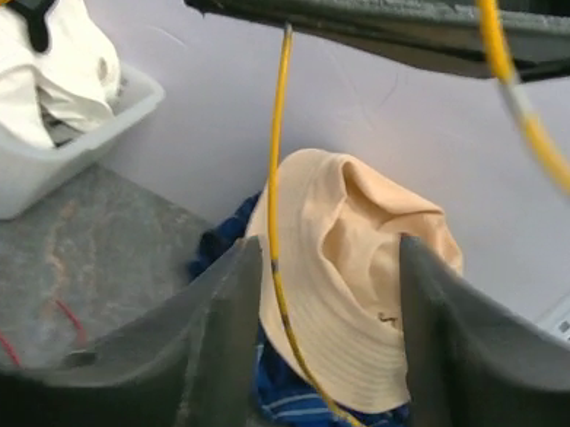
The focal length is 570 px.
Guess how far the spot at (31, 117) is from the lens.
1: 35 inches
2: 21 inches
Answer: 2: 21 inches
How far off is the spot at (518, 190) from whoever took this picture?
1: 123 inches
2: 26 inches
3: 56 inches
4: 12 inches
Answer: 2: 26 inches
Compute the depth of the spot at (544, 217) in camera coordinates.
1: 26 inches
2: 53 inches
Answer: 1: 26 inches
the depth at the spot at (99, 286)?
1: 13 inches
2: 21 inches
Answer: 2: 21 inches
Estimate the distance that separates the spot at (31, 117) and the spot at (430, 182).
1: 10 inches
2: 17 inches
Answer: 2: 17 inches
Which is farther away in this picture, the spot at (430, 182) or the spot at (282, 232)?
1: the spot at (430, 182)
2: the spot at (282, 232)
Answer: 1: the spot at (430, 182)
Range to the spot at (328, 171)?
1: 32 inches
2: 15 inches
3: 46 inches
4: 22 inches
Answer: 4: 22 inches
